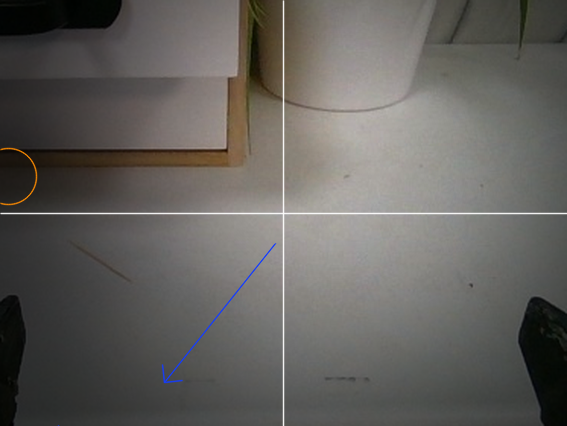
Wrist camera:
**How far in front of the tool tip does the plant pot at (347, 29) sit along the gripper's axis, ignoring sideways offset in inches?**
15.6

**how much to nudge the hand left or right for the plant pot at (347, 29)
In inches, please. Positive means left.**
-3.9

